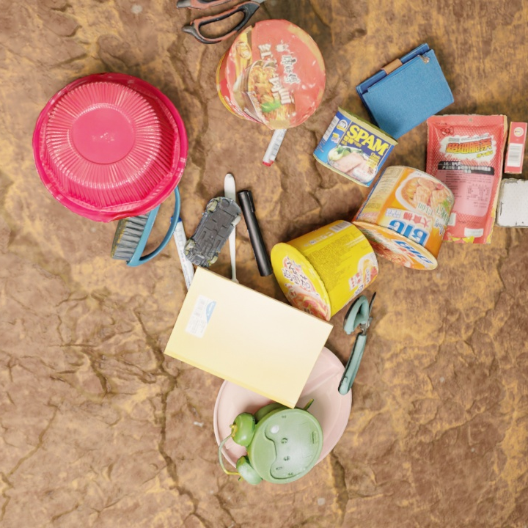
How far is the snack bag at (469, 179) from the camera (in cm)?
108.9
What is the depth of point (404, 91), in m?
1.023
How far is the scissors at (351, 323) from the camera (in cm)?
102.5
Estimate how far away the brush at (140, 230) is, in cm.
90.5
